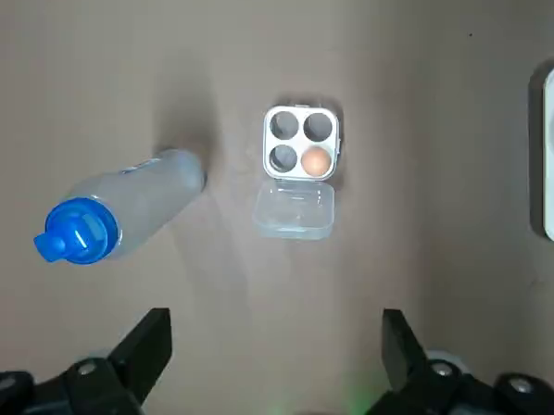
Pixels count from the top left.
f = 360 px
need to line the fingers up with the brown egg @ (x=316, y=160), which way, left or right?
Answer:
right
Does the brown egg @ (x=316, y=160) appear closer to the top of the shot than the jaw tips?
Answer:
yes
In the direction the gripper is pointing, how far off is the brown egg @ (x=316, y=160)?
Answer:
13.8 inches
